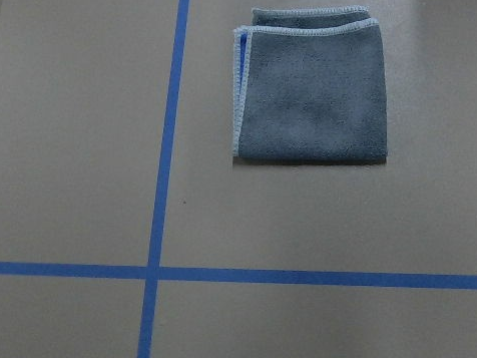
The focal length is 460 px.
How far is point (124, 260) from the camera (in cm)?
37.4
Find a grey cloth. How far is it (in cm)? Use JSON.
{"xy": [308, 77], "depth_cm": 38.8}
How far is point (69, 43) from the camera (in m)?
0.433
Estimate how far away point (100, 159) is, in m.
0.399
